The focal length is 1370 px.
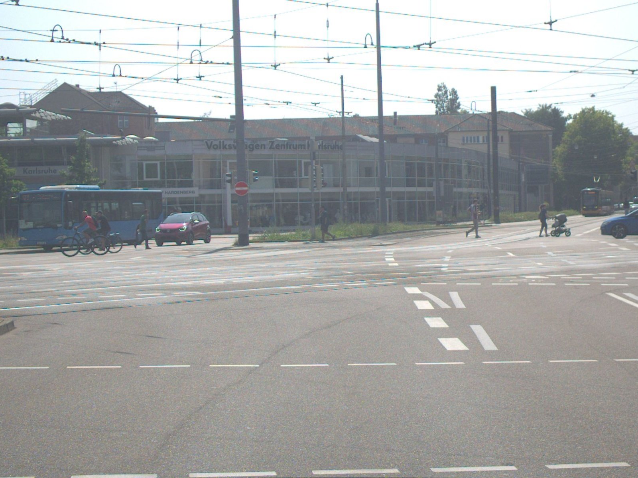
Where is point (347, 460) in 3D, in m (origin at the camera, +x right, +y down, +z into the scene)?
(0.18, 1.37, 8.51)

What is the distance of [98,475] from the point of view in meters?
8.09

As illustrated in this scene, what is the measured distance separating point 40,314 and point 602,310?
28.0ft

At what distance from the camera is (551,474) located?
26.5 ft

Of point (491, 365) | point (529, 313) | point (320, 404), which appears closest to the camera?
point (320, 404)

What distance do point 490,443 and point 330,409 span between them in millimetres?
2067

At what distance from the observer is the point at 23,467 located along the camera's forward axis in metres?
8.33

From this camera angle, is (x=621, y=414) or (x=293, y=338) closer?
(x=621, y=414)

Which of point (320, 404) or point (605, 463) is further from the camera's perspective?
point (320, 404)

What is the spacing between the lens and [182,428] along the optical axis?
976cm

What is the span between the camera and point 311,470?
8171 mm

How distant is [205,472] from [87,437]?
168 cm

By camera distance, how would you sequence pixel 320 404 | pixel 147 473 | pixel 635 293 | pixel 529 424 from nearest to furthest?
pixel 147 473, pixel 529 424, pixel 320 404, pixel 635 293

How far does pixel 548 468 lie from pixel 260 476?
1.76 metres

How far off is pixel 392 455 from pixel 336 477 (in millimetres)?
897

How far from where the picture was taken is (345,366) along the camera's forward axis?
1388 centimetres

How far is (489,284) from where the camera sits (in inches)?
1040

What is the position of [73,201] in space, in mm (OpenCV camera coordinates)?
(-11396, -1729, 63586)

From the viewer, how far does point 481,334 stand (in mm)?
17348

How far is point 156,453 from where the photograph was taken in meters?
8.72

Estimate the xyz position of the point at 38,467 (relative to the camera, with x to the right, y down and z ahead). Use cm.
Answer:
(-170, 138, 832)

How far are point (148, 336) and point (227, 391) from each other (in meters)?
5.60
